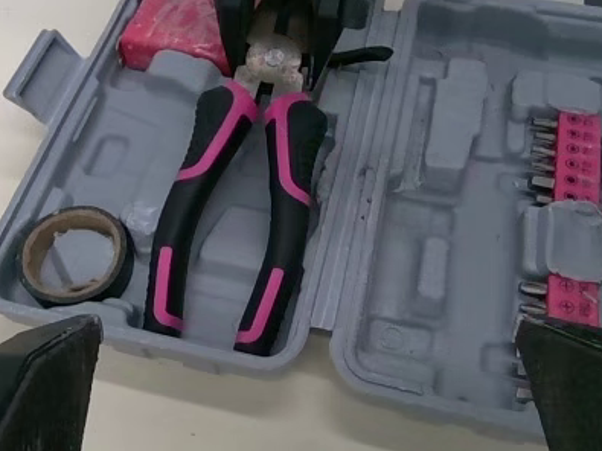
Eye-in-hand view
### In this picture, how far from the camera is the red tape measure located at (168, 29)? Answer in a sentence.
The distance from the camera to the red tape measure located at (168, 29) is 0.274 metres.

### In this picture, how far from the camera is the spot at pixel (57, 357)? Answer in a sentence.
The distance from the camera to the spot at pixel (57, 357) is 0.078 metres.

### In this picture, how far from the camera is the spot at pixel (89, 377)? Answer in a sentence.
The distance from the camera to the spot at pixel (89, 377) is 0.095 metres.

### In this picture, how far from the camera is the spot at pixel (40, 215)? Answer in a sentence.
The distance from the camera to the spot at pixel (40, 215) is 0.226 metres.

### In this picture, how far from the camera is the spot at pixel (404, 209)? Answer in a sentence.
The distance from the camera to the spot at pixel (404, 209) is 0.235 metres.

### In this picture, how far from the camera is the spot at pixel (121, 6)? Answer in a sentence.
The distance from the camera to the spot at pixel (121, 6) is 0.282 metres.

